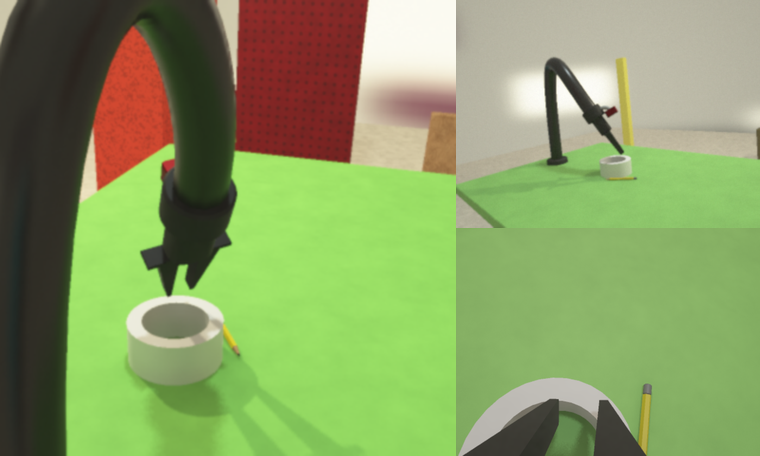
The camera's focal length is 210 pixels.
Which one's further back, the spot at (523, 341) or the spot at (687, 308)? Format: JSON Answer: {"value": "spot at (687, 308)"}
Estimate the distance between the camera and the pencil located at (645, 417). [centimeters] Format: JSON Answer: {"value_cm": 19}
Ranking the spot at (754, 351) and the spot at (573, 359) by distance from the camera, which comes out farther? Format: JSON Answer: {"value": "spot at (754, 351)"}
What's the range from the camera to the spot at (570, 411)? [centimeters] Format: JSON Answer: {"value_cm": 18}
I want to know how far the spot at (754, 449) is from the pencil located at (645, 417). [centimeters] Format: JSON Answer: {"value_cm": 11}
